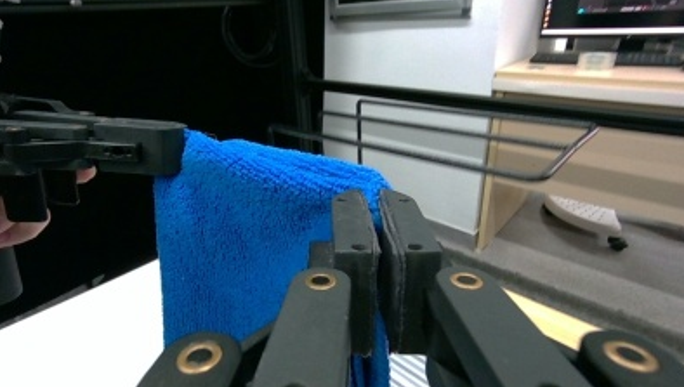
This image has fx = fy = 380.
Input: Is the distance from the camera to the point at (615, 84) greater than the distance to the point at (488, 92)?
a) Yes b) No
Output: b
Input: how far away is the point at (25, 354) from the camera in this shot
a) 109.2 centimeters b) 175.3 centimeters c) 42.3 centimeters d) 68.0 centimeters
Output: c
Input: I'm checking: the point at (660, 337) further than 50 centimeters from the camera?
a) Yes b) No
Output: a
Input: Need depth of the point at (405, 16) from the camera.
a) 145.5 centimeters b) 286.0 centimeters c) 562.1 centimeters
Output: a
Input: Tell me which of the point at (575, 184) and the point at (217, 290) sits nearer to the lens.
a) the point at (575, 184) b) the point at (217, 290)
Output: b
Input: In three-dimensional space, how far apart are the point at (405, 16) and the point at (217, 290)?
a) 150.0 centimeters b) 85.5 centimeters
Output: a
